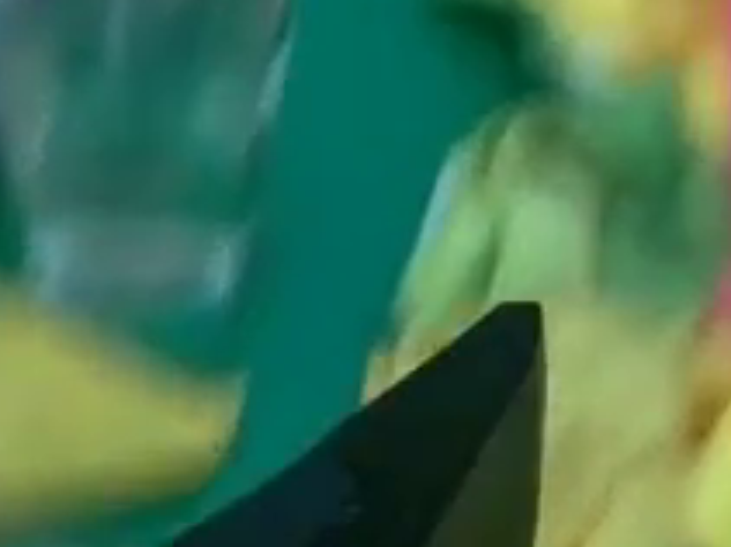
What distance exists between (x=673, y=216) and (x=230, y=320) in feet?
0.52

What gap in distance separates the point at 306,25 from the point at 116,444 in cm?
19.6

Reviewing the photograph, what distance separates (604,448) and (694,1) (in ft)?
0.65

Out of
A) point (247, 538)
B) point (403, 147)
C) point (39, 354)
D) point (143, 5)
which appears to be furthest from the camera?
point (403, 147)

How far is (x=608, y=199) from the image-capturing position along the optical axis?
37.8 cm

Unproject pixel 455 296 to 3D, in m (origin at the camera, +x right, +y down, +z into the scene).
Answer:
(0.029, 0.007, 0.349)

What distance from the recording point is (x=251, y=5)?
0.28 metres

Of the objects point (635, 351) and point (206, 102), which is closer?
point (206, 102)

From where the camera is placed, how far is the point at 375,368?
39.6cm

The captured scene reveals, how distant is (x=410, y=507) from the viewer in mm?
68

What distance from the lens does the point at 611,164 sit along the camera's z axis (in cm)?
38.1

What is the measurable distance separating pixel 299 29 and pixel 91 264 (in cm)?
15.8

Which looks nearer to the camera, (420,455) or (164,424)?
(420,455)

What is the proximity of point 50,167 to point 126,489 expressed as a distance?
0.350 feet

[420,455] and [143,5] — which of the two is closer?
[420,455]

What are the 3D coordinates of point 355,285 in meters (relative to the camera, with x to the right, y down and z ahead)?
(-0.002, 0.004, 0.413)

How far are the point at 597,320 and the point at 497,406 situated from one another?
28.6cm

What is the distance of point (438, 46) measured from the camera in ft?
1.54

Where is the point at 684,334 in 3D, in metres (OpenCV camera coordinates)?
(0.107, 0.021, 0.368)

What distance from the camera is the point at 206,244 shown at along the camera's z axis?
350 mm

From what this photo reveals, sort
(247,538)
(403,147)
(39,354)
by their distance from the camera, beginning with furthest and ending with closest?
(403,147) → (39,354) → (247,538)

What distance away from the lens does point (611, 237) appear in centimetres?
37.8

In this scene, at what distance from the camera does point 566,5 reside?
44.5 centimetres
